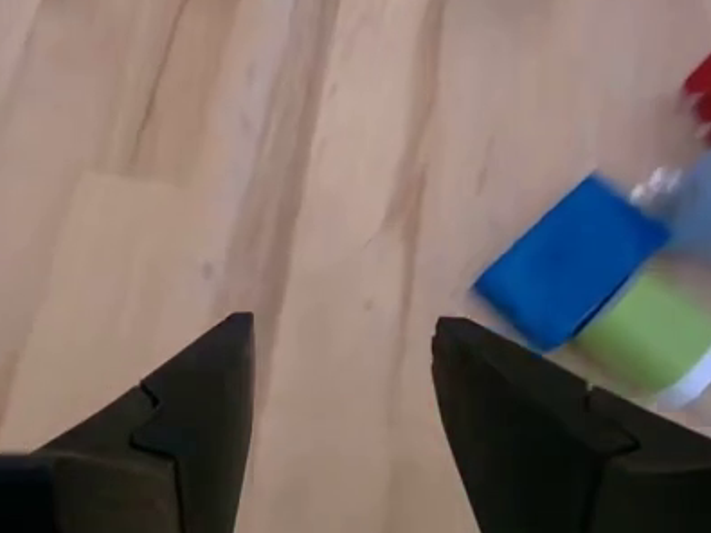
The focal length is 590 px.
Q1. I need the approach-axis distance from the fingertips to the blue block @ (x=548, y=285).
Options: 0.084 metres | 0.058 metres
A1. 0.084 metres

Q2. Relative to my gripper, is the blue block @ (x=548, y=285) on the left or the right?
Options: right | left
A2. right

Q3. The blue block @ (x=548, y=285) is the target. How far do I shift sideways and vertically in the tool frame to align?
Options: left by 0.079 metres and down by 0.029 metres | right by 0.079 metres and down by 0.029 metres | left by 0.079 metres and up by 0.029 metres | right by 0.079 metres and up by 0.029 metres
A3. right by 0.079 metres and down by 0.029 metres

